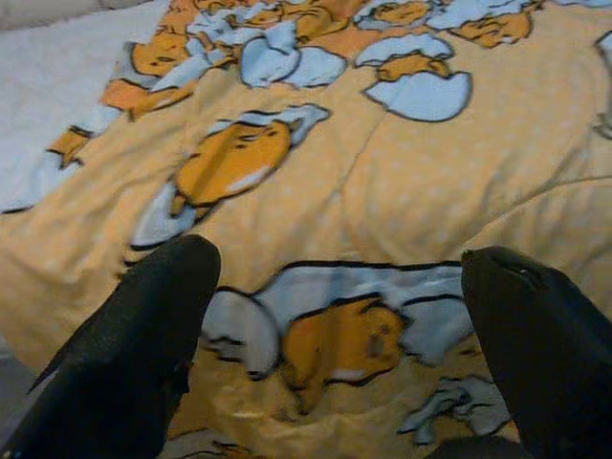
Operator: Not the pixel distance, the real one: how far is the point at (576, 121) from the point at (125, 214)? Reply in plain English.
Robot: My estimate is 46.9 cm.
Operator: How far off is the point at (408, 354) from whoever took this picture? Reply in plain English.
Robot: Its depth is about 42.0 cm.
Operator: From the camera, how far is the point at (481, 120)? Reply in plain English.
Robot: 41.6 cm, roughly.
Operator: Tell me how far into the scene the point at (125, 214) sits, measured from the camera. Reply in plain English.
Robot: About 39.7 cm from the camera.
